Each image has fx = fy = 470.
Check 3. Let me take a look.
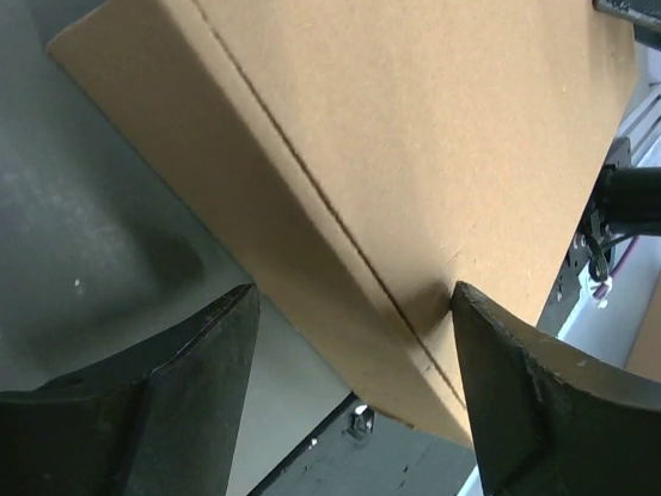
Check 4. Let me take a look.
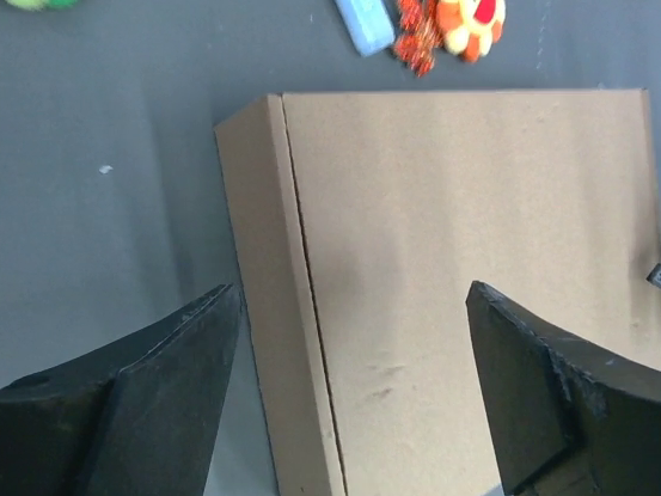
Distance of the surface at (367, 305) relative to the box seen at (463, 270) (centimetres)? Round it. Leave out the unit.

5

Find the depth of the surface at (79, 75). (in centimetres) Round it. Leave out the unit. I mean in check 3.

12

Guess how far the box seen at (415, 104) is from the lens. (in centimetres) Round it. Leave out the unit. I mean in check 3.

13

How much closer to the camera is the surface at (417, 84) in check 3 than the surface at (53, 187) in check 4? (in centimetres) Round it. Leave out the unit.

5

